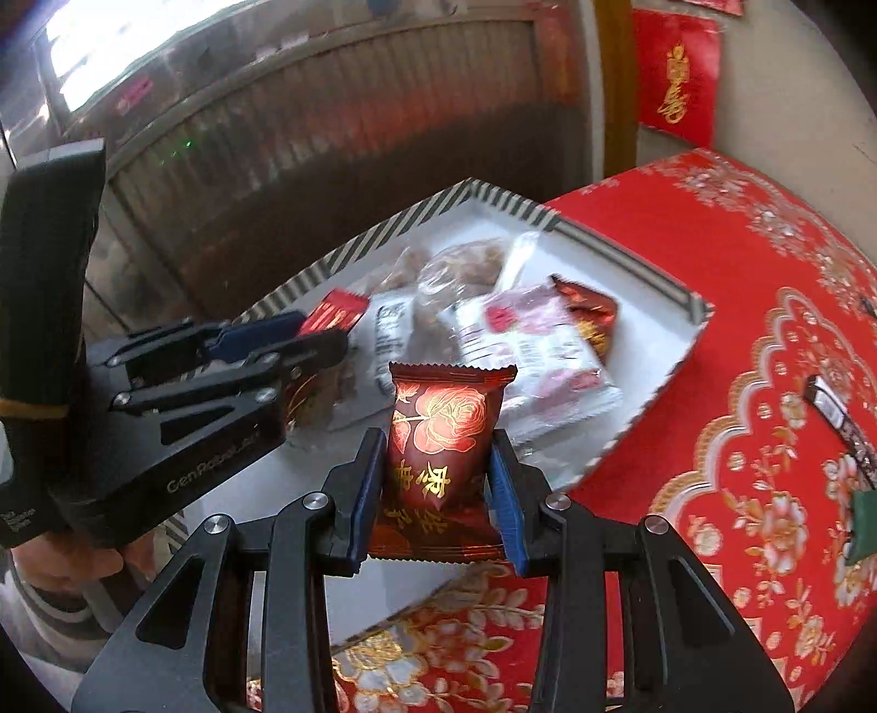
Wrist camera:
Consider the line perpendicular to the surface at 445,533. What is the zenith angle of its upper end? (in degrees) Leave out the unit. 29
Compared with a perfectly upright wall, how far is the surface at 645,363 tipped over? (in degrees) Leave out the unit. 89
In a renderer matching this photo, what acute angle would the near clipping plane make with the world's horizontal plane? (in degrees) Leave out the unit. 38
